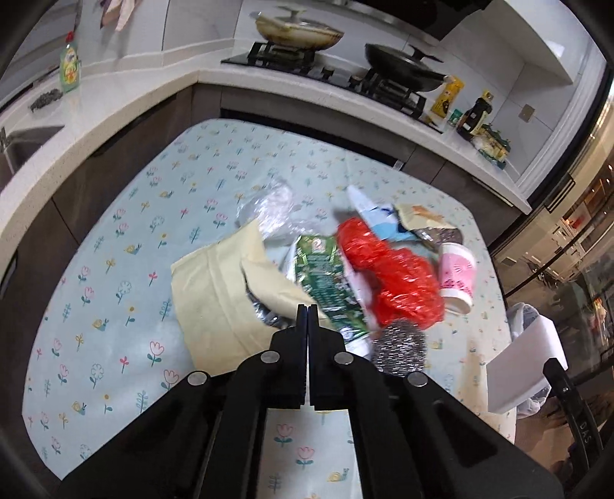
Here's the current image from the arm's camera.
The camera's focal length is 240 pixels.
Which lies at a shorter distance from the camera: the cream paper bag @ <219, 292> or point <449, 75>?
the cream paper bag @ <219, 292>
distance from camera to point <361, 122> (cm)?
around 57.5cm
If I'm looking through this camera, how far away is point <304, 450> (cm)?
around 15.2cm
